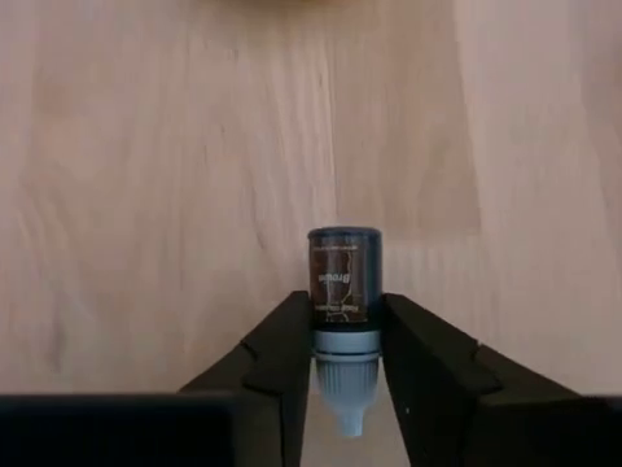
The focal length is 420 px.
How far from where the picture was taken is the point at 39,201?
0.116m

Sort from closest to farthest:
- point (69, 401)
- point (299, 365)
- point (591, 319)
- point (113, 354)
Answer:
point (69, 401)
point (299, 365)
point (113, 354)
point (591, 319)

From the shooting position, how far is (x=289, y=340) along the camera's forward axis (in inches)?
2.97

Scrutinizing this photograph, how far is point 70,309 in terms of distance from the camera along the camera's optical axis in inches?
4.37

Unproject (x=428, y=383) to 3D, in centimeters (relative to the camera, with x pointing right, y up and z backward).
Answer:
(2.1, -2.6, -7.3)

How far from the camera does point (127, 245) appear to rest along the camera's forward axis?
117 millimetres

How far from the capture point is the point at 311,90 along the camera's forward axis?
0.135 m

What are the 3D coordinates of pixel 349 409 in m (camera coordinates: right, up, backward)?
(0.008, -0.039, -0.091)

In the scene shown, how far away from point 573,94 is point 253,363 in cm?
14.9

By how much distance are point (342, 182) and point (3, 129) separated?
0.101 m

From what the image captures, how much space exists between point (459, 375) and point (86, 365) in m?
0.095

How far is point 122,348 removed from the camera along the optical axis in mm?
111

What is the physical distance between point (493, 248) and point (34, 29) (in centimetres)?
15.9

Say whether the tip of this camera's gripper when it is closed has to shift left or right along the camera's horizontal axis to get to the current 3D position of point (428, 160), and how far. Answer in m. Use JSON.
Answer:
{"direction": "right", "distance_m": 0.029}

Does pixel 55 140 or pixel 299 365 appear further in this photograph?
pixel 55 140

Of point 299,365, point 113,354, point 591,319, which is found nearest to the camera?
point 299,365

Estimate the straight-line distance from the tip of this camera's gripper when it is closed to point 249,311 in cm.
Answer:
2.7

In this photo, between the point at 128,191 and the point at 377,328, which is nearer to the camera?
the point at 377,328

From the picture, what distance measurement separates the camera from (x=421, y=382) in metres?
0.076

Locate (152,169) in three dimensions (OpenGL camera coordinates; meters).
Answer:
(-0.047, 0.019, -0.122)

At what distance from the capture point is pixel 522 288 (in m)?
0.130

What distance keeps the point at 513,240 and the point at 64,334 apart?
0.135m

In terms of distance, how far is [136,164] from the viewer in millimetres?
122

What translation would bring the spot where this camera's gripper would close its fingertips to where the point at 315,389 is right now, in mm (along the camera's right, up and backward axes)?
(-7, -24, -6)

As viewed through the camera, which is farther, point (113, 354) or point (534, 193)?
point (534, 193)

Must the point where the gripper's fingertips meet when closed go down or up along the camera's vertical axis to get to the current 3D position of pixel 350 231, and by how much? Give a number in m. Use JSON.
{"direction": "up", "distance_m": 0.020}

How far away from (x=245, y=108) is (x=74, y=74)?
0.053m
